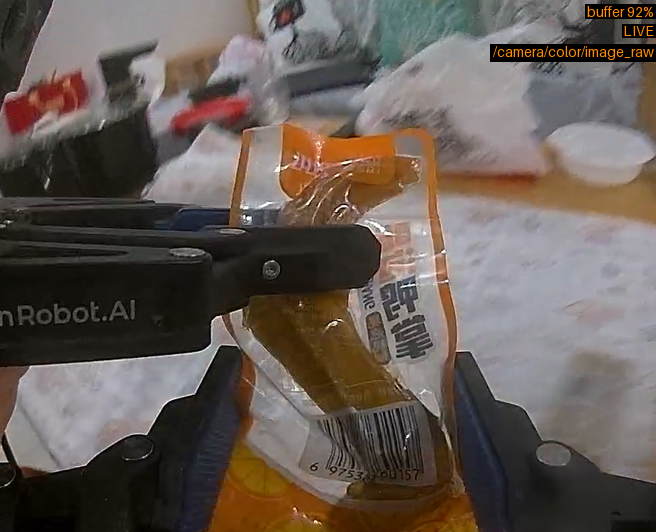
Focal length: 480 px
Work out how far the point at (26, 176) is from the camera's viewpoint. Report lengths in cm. 52.9
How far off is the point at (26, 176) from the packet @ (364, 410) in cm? 60.1
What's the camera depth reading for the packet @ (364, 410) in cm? 11.4
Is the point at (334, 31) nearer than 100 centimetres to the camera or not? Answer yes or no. no
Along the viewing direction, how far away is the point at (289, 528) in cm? 11.1
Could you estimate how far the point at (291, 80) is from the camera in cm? 168.9
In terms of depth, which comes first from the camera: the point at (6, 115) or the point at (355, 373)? point at (355, 373)
